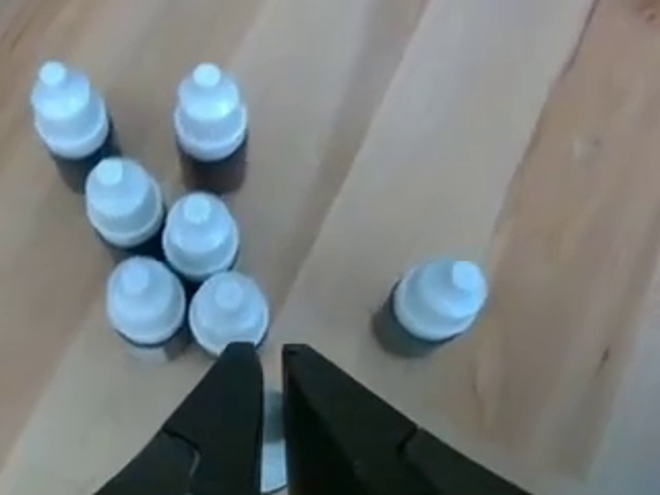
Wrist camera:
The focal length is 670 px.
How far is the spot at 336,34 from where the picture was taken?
214 mm
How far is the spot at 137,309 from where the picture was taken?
138 mm
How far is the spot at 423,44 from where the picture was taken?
216 mm
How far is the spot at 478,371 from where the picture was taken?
184 mm
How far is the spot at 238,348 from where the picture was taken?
101 mm
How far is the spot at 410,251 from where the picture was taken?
193 mm
